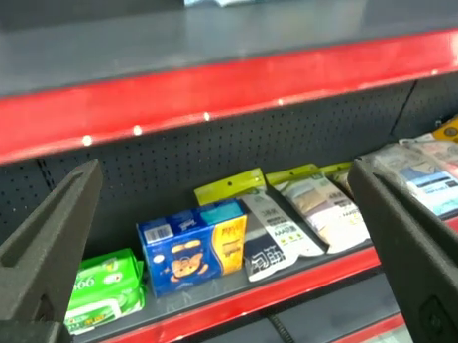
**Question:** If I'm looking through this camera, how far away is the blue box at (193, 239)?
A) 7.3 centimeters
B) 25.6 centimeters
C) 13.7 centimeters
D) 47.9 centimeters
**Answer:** D

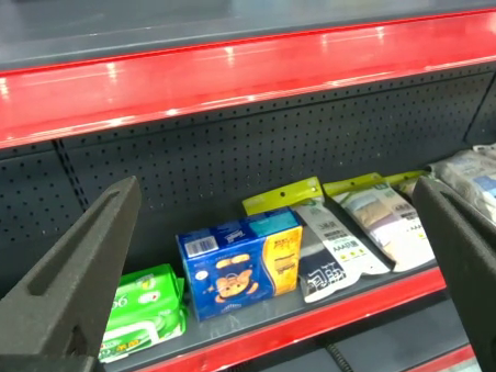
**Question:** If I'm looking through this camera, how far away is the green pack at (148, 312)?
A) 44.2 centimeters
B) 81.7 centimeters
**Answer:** A

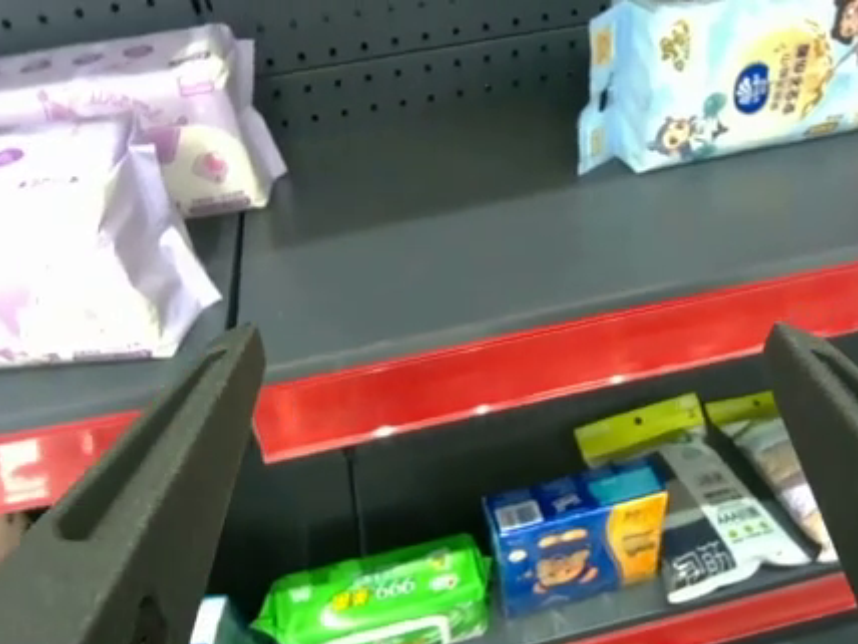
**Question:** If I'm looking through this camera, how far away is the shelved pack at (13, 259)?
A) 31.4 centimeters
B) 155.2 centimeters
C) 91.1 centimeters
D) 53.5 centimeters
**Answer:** A

